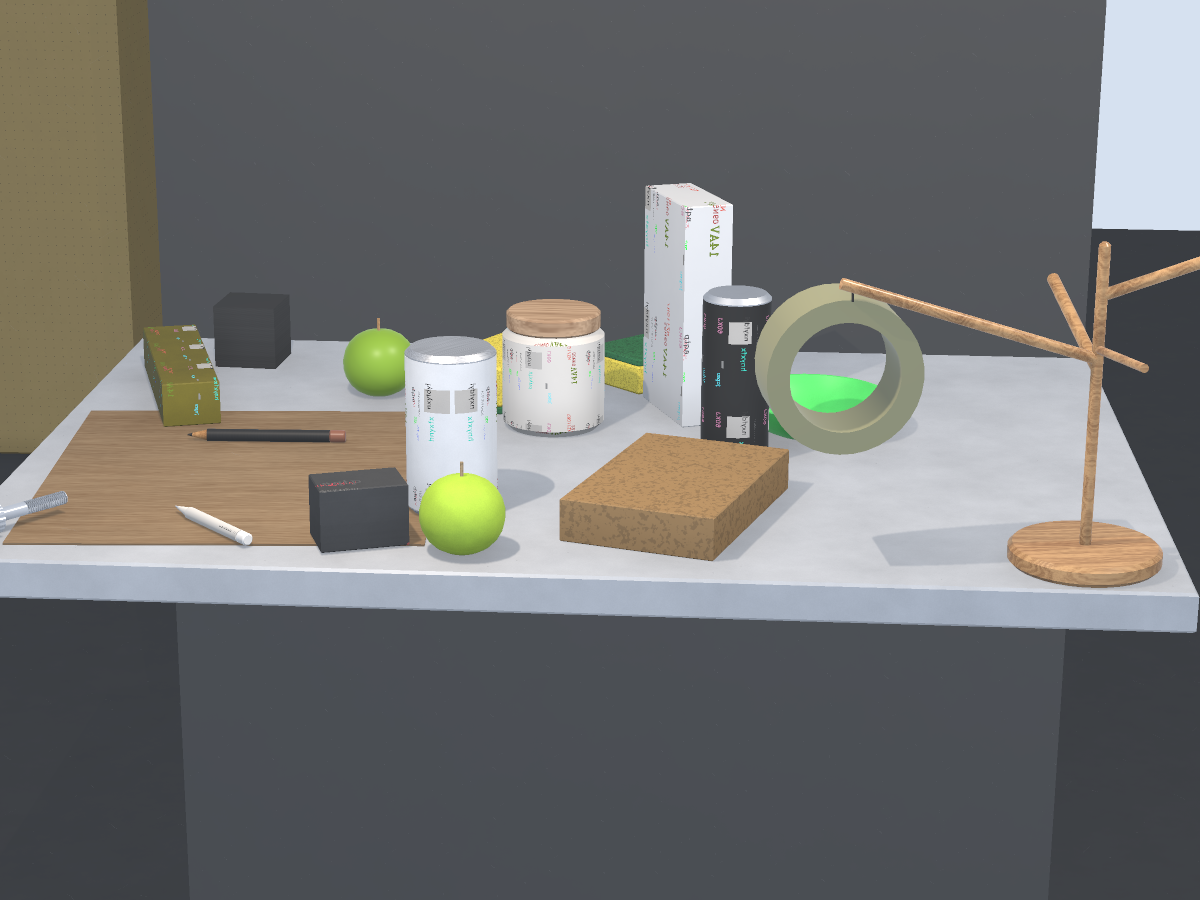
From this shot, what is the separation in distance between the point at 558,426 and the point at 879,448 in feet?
0.840

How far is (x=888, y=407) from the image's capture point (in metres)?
1.672

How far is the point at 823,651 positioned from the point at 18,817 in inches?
43.77

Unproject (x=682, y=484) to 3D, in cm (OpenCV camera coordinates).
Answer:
(5.9, 2.5, 178.0)

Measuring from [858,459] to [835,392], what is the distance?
5.07 inches

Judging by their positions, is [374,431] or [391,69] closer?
[374,431]

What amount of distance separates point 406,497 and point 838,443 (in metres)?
0.303

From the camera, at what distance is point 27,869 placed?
9.503 feet

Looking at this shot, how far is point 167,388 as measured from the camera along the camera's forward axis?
2.005 meters

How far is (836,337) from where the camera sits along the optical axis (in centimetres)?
237.6

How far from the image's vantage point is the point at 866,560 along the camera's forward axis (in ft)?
5.651

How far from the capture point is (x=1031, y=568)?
1.687 metres

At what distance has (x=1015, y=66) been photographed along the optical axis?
2289 millimetres

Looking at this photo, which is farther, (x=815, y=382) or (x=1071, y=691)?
(x=1071, y=691)

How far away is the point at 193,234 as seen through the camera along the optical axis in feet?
7.836

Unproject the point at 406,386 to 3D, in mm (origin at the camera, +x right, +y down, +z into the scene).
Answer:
(-139, -46, 1785)

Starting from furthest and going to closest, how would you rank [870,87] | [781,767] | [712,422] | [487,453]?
[781,767] → [870,87] → [712,422] → [487,453]
